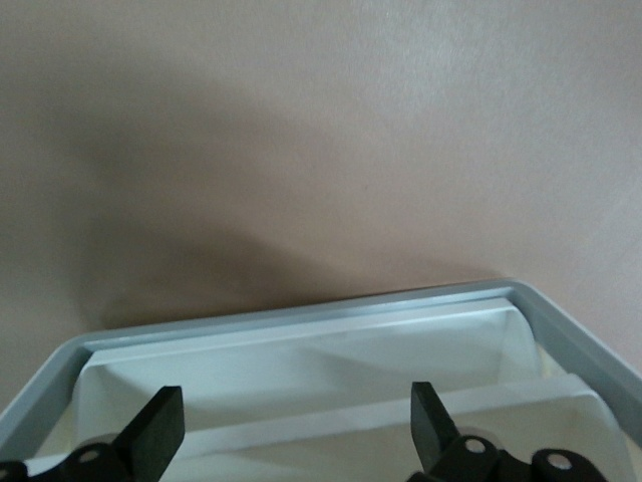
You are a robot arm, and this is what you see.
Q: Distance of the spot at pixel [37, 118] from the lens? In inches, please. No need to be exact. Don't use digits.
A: Seven inches
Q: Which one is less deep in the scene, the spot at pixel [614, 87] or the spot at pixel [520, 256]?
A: The spot at pixel [614, 87]
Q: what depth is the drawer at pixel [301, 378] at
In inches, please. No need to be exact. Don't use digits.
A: Nine inches
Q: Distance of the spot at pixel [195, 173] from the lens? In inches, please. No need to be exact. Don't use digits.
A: Eight inches
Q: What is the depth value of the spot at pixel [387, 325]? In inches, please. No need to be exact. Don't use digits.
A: Nine inches
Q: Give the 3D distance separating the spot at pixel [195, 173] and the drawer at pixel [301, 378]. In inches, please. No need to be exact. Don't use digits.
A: Five inches
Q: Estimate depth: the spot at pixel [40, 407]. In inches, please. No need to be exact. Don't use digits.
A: Seven inches
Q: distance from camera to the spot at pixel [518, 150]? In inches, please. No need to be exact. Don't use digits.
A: Eight inches
